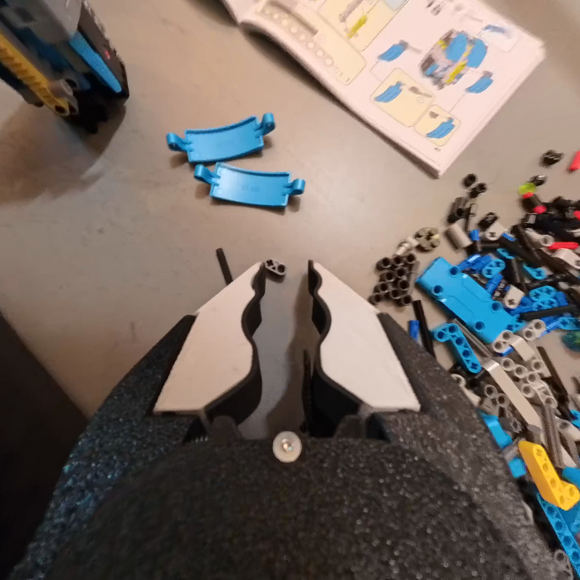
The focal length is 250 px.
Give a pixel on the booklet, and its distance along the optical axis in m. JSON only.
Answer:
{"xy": [409, 59], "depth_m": 0.177}

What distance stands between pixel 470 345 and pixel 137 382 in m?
0.178

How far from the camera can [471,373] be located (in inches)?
5.82

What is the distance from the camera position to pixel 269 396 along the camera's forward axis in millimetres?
153

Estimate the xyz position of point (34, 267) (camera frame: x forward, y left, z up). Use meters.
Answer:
(0.163, 0.170, 0.015)

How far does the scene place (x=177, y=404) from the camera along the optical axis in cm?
6.4

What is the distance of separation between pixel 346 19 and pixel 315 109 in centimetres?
6.4

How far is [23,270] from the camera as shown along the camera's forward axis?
0.163 meters

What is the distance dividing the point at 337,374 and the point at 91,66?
216 millimetres

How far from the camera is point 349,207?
0.168 metres

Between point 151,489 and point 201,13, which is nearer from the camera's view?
point 151,489

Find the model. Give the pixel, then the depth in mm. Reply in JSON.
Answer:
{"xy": [60, 59], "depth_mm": 142}

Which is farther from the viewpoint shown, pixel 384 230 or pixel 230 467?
pixel 384 230

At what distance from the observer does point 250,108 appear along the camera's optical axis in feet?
0.583

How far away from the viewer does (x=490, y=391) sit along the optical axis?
0.147 m

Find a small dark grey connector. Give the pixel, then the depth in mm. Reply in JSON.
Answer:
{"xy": [274, 268], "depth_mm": 160}

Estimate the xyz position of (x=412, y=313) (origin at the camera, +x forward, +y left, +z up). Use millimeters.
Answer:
(159, -79, -15)

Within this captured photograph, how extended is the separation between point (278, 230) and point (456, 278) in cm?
11.7

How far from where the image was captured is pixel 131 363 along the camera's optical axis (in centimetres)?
15.6

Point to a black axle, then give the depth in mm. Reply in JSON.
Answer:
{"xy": [224, 266], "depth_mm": 160}
